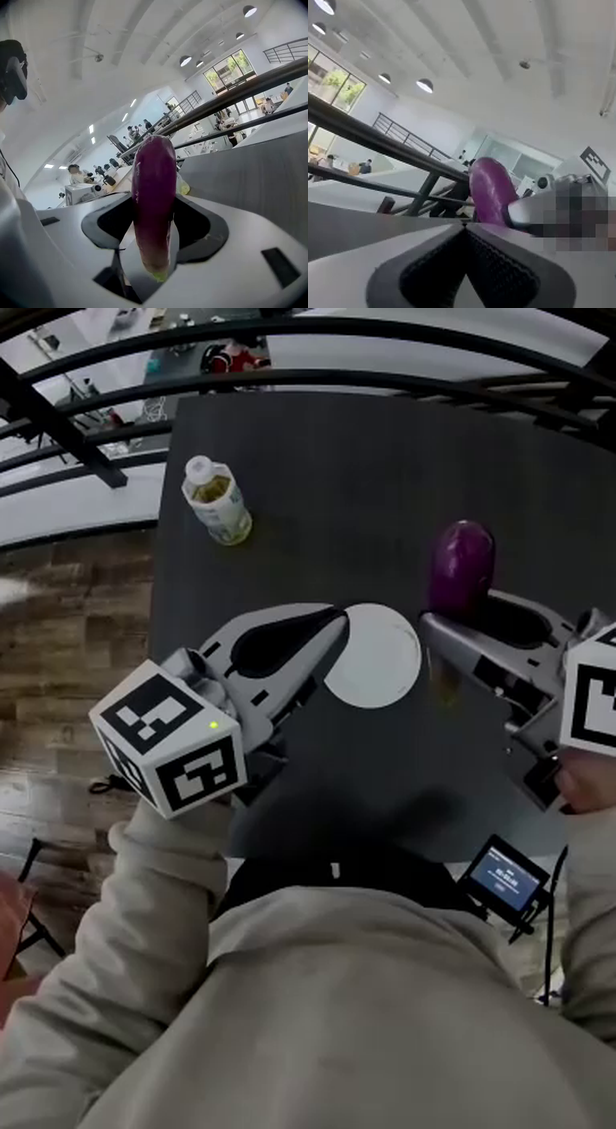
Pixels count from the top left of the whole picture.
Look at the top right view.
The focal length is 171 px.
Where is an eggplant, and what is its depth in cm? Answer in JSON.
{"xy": [490, 189], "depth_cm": 18.3}
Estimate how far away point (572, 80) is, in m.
3.102
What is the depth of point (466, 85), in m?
5.304
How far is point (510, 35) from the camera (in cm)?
309.8
